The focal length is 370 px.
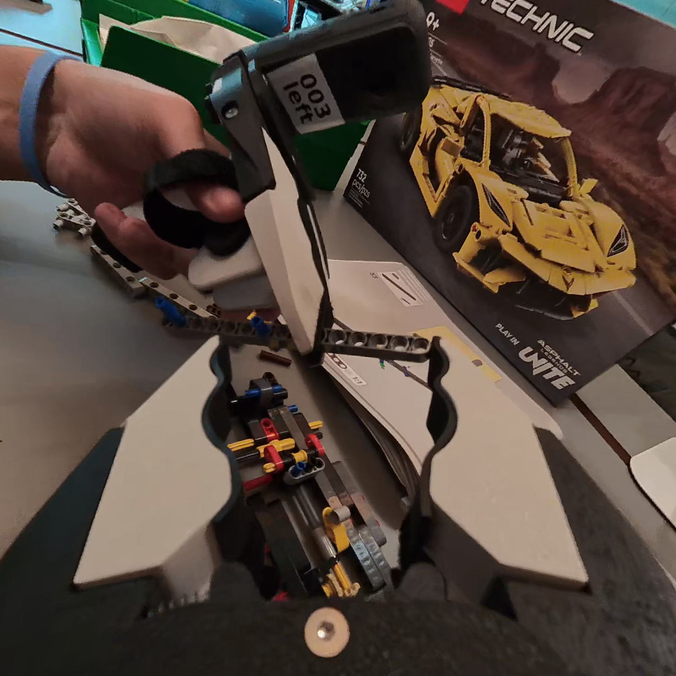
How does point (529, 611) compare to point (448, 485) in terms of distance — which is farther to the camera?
point (448, 485)

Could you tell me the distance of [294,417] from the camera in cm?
23.7

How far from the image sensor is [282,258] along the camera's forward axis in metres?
0.147

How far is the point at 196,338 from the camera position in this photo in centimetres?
26.3

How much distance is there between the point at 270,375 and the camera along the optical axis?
0.250 meters

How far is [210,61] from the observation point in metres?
0.363

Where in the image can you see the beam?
(375, 342)

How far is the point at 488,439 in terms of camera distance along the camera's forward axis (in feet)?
0.276

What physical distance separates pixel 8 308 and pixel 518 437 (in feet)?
0.913

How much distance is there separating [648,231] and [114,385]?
1.332ft

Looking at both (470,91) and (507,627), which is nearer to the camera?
(507,627)

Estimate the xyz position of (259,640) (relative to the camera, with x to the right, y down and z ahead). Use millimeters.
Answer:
(-10, 40, 44)

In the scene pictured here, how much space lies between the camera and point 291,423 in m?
0.230

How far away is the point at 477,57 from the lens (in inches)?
15.46

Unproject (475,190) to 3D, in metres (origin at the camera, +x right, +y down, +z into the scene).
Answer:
(0.142, -0.148, 0.408)

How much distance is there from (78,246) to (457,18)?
40.9 cm

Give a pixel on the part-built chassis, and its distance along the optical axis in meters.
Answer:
(288, 460), 0.193 meters

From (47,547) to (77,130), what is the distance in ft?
0.708

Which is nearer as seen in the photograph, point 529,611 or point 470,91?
point 529,611
